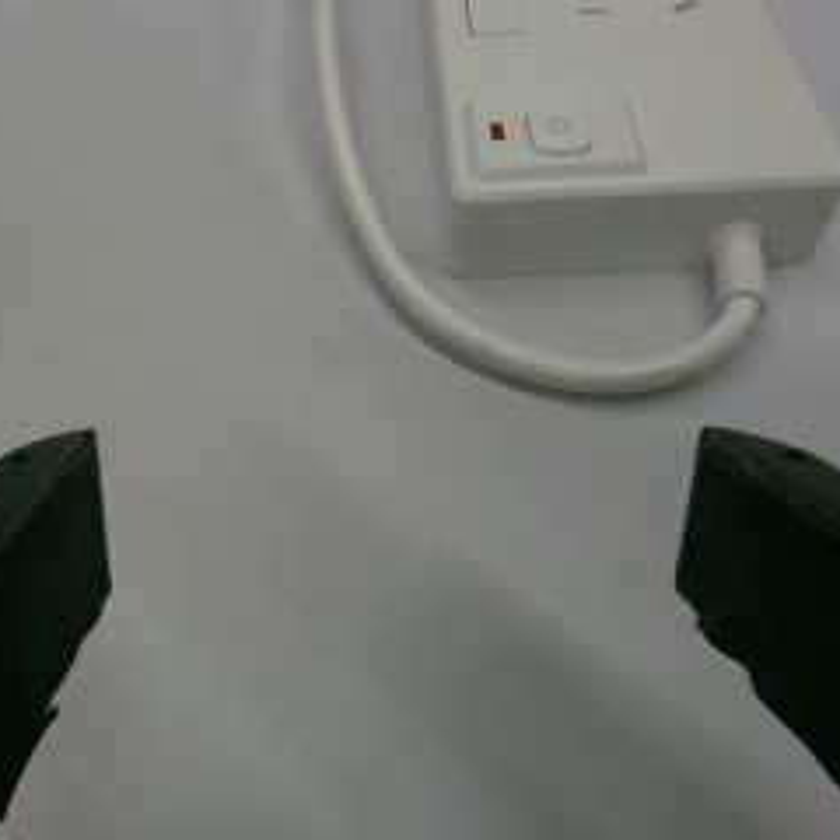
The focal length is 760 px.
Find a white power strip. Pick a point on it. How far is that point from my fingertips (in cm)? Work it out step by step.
Where the fingertips would meet: pixel (384, 463), depth: about 11.2 cm
White power strip: pixel (638, 131), depth: about 17.4 cm
Ahead = object depth - fingertip depth = 17.4 - 11.2 = 6.2 cm
Right of the fingertips: about 6.4 cm
Down from the fingertips: about -7.3 cm
Straight-line distance = sqrt(ahead^2 + right^2 + down^2) = sqrt(6.2^2 + 6.4^2 + (-7.3)^2) = 11.5 cm
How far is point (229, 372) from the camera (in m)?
0.178
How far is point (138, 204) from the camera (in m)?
0.214
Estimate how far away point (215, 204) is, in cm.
21.1
